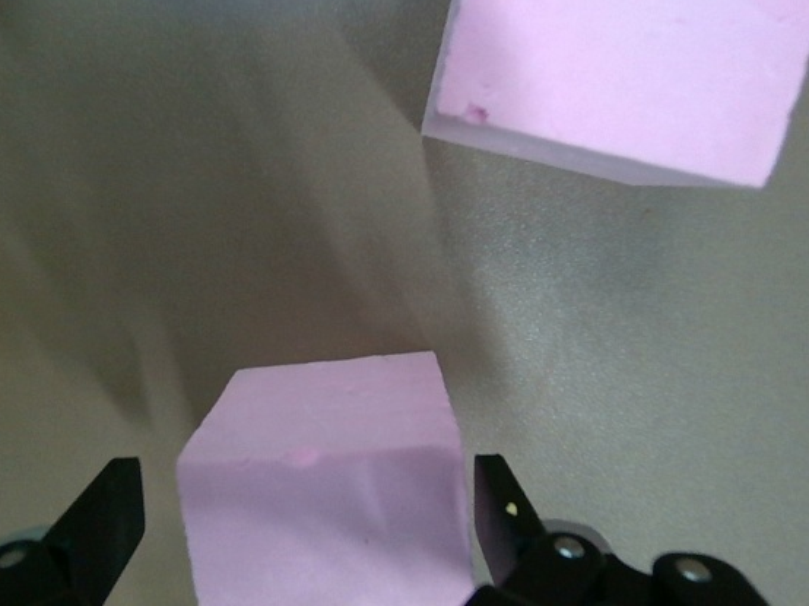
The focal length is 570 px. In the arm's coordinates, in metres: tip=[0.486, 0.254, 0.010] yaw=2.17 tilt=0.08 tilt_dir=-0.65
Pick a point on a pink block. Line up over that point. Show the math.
Pink block: pixel (321, 473)
Going straight down, the gripper lands at: (309, 463)
Error right in the picture ≈ 0.009 m
Error up in the picture ≈ 0.023 m
Picture right, in the arm's axes = (cos(yaw), sin(yaw)) = (cos(2.17), sin(2.17)) = (-0.564, 0.826)
Picture up, in the arm's axes = (-sin(yaw), cos(yaw)) = (-0.826, -0.564)
Move = error right × picture right + error up × picture up = 0.009 × (-0.564, 0.826) + 0.023 × (-0.826, -0.564) = (-0.024, -0.006) m
Goal = tip + move = (0.486, 0.254) + (-0.024, -0.006) = (0.462, 0.248) m
Length of the move = √((-0.024)² + (-0.006)²) = 0.025 m
Lined up already (within 0.02 m)? 0.025 ≥ 0.02, so no
